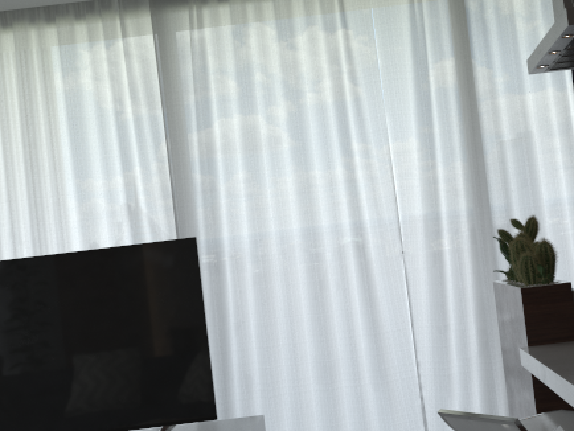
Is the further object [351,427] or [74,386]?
[351,427]

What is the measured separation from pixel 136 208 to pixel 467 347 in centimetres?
178

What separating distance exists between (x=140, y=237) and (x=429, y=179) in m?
1.46

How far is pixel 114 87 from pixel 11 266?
1.58 m

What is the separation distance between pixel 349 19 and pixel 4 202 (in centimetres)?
196

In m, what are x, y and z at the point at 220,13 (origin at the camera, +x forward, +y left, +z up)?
(5.92, 0.33, 1.01)

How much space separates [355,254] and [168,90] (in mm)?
1238

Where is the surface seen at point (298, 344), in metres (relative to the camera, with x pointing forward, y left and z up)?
(5.79, -0.06, -0.64)

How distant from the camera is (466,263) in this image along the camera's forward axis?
5774 mm

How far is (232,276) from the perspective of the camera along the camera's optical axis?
585cm

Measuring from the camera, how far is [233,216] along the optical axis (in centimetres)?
584

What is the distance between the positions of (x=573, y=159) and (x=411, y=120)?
825mm

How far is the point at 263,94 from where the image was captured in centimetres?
586

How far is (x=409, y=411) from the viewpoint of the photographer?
5.75 m

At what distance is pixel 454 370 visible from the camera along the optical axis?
226 inches

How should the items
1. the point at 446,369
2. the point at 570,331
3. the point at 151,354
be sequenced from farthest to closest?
the point at 446,369, the point at 151,354, the point at 570,331

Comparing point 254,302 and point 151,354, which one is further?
point 254,302

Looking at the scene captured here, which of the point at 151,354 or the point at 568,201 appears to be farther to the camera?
the point at 568,201

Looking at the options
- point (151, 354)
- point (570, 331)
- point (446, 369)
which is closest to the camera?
point (570, 331)

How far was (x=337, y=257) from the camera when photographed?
579 centimetres

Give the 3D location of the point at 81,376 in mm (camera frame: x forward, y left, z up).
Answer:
(4538, 778, -612)

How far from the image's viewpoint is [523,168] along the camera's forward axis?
570 cm

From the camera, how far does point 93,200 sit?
594 centimetres
